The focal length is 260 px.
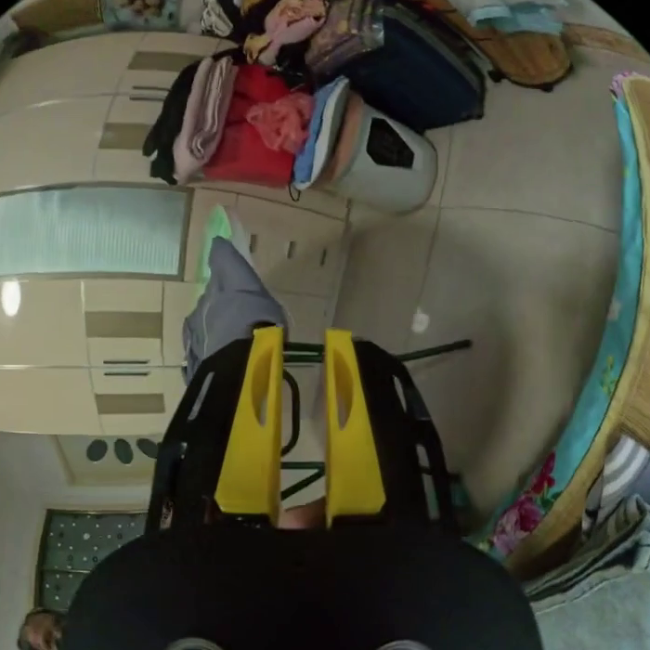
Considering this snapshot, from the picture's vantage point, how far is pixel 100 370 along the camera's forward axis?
1.16m

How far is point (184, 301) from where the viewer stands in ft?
4.35

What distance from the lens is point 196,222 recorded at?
120.7 cm

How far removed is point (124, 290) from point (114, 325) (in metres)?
0.21

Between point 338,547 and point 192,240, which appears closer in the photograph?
point 338,547

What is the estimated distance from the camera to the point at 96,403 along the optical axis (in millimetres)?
1174

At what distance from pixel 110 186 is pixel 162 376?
111.9cm

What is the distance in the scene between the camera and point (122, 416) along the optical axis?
128.2 centimetres

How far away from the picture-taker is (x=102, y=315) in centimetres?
110.8

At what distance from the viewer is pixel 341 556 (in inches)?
1.50

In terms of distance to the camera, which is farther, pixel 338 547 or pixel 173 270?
pixel 173 270

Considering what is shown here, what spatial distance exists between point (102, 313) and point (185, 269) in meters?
0.53

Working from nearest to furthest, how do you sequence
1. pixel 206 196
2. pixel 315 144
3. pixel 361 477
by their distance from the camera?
pixel 361 477, pixel 315 144, pixel 206 196

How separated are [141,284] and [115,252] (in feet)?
0.75

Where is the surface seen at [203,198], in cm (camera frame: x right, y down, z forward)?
(-60.3, -67.0, 118.2)

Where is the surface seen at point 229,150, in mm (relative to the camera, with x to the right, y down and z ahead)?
(-356, -701, 876)

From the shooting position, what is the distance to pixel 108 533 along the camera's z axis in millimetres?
1487
